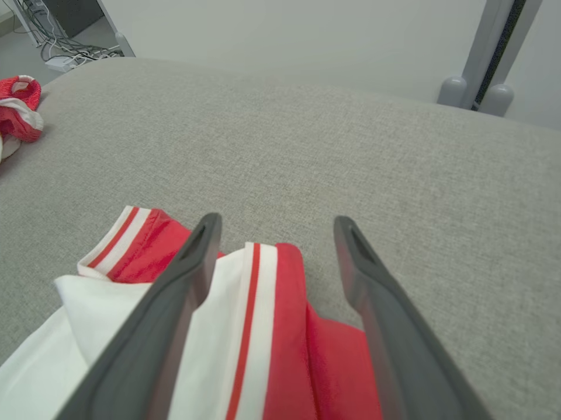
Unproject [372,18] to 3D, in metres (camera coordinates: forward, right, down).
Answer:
(0.473, 0.156, -0.326)

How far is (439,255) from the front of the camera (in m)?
0.167

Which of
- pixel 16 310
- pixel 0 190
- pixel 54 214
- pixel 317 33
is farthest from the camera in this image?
pixel 317 33

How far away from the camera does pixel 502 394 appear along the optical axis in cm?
12.4

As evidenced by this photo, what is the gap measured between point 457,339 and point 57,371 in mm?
198

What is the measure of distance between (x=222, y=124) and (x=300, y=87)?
0.350 feet

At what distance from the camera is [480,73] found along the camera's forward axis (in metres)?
0.456

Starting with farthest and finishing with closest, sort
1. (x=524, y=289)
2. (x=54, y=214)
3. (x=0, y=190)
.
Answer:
1. (x=0, y=190)
2. (x=54, y=214)
3. (x=524, y=289)

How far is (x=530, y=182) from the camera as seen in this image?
0.194 metres

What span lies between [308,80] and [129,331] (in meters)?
0.657

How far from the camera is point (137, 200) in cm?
23.1

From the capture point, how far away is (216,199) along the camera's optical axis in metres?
0.218

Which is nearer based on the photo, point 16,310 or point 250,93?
point 16,310

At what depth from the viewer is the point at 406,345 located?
63mm

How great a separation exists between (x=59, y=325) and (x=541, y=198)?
30.4cm

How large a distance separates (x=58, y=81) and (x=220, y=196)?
1.424 ft

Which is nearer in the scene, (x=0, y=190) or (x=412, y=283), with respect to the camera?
(x=412, y=283)

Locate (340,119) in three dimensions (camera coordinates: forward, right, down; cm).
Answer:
(26.5, 5.5, -8.5)

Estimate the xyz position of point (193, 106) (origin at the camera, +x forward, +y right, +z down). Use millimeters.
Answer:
(312, -98, -115)

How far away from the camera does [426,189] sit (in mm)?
199

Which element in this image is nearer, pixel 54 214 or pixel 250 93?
pixel 54 214

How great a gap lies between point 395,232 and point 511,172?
104 millimetres

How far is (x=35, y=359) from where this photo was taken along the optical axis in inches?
5.44
